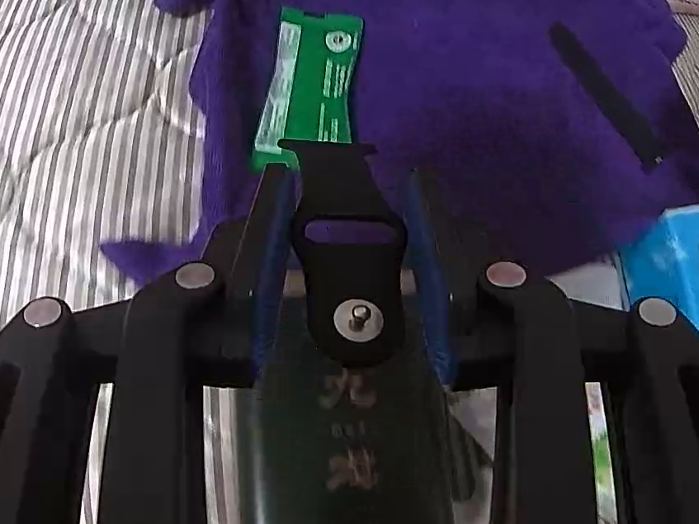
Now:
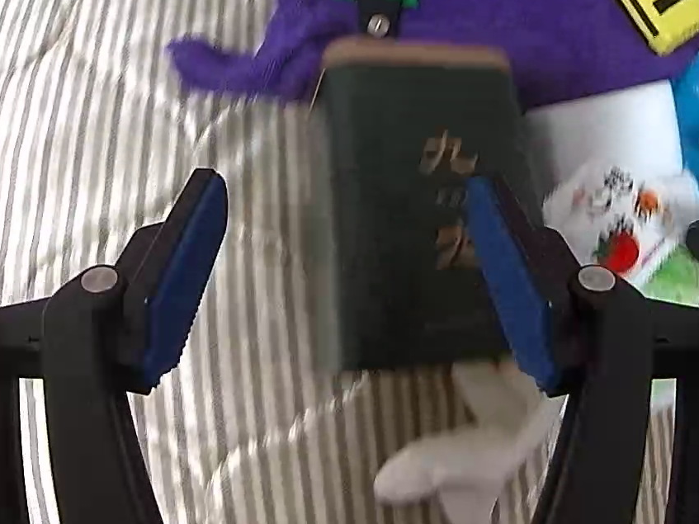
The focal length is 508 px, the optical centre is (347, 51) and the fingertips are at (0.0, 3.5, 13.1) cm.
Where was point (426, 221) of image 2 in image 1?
[321, 451]
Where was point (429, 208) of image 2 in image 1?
[325, 440]
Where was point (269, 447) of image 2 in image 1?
out of view
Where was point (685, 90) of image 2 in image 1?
[641, 254]
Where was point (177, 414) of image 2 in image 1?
out of view
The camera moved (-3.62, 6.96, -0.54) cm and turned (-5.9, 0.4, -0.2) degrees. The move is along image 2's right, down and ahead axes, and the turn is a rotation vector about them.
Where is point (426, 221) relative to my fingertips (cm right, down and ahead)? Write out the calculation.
In image 1: (321, 451)
Lens distortion: too large to triangulate
Depth by eye ≈ 15.6 cm
Right of the camera ≈ 2.5 cm
Down from the camera ≈ 5.5 cm
From the fingertips = (right, down, depth) - fingertips = (2.5, 5.5, 15.6) - (0.0, 3.5, 13.1) = (2.5, 2.0, 2.5) cm
Between the fingers? no
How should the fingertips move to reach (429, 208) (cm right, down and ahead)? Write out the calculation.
In image 1: (325, 440)
Lens distortion: too large to triangulate
Depth by eye ≈ 15.9 cm
Right of the camera ≈ 2.7 cm
Down from the camera ≈ 5.1 cm
From the fingertips = (right, down, depth) - fingertips = (2.7, 5.1, 15.9) - (0.0, 3.5, 13.1) = (2.7, 1.6, 2.8) cm
Between the fingers? no
